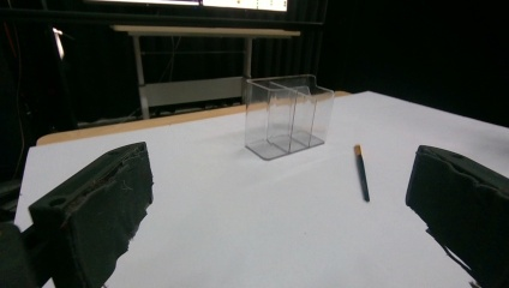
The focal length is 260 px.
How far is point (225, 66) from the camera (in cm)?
224.8
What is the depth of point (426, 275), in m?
0.211
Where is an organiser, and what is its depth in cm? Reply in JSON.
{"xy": [288, 105], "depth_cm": 35.0}
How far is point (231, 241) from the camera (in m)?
0.232
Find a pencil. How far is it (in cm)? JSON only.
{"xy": [358, 149], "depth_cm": 41.2}
